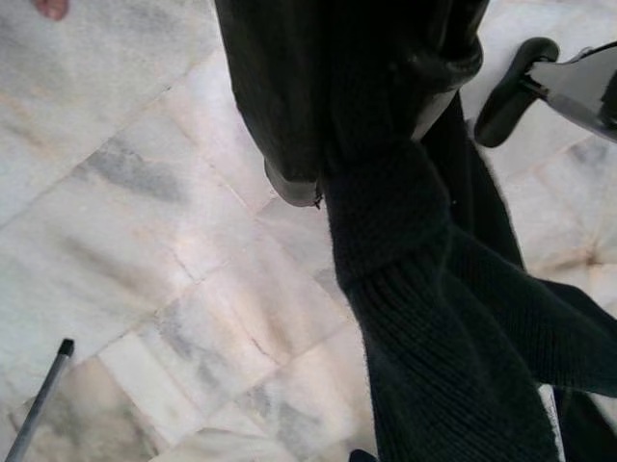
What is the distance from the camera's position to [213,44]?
62.6cm

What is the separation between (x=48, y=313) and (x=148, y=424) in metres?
0.326

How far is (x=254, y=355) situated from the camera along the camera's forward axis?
0.808 meters

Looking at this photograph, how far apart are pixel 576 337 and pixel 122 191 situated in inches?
28.59

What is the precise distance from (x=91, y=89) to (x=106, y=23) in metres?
0.106

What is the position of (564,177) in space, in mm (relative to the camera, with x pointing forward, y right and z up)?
(702, 473, 110)

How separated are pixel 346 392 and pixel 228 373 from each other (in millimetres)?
261

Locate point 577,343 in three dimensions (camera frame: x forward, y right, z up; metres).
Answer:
(0.095, 0.067, -0.026)

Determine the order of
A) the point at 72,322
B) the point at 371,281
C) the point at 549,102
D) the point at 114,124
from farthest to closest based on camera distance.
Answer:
the point at 72,322 → the point at 114,124 → the point at 549,102 → the point at 371,281

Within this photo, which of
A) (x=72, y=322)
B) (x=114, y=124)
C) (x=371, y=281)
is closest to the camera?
(x=371, y=281)

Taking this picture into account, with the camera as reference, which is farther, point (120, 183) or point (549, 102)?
point (120, 183)

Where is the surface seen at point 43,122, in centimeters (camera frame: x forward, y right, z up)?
(64.9, -44.8, 19.5)

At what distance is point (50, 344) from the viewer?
0.784 m

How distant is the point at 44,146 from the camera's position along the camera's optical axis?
2.170 ft

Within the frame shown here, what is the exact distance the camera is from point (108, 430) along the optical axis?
857 mm

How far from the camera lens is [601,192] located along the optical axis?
0.714 m

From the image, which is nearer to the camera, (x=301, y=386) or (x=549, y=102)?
(x=549, y=102)

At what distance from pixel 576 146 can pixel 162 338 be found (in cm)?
87.0

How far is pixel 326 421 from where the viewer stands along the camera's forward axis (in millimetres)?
872

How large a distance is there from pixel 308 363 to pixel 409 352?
80.1cm

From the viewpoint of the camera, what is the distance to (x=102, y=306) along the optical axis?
30.01 inches

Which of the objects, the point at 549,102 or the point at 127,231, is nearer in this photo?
the point at 549,102

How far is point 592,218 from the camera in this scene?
2.402 ft
